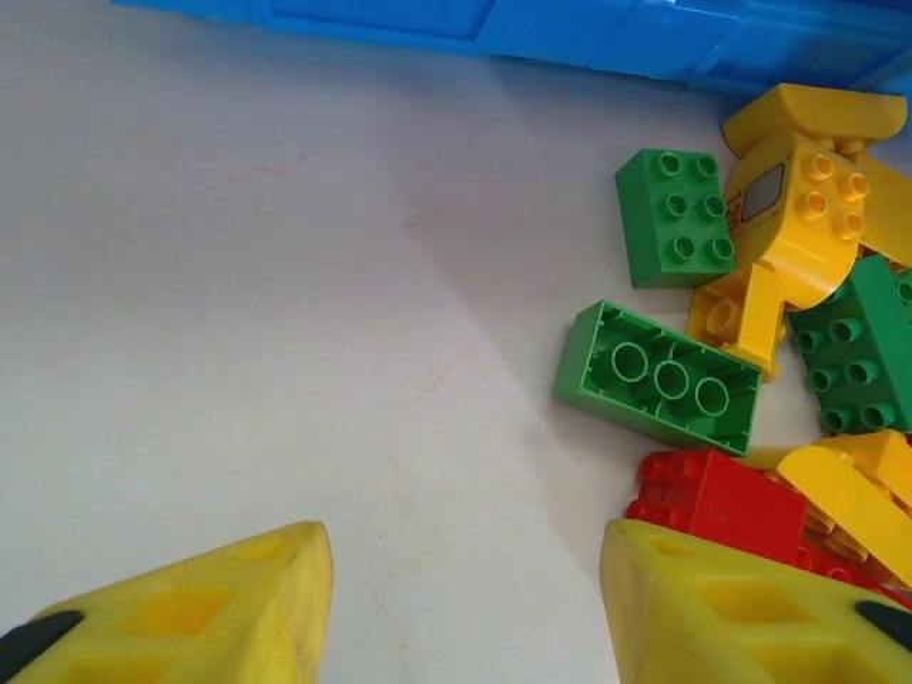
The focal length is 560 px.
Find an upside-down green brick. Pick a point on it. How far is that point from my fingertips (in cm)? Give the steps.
Where the fingertips would meet: at (466, 549), depth ≈ 9.4 cm
Upside-down green brick: at (659, 376), depth ≈ 19.0 cm
Ahead = object depth − fingertip depth = 19.0 − 9.4 = 9.6 cm
Right of the fingertips ≈ 6.7 cm
Down from the fingertips ≈ -2.3 cm
Total distance = √(ahead² + right² + down²) = √(9.6² + 6.7² + (-2.3)²) = 11.9 cm
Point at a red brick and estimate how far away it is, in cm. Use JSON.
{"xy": [720, 499], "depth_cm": 16.7}
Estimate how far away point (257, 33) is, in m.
0.195
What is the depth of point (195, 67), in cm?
18.7
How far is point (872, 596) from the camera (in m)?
0.066
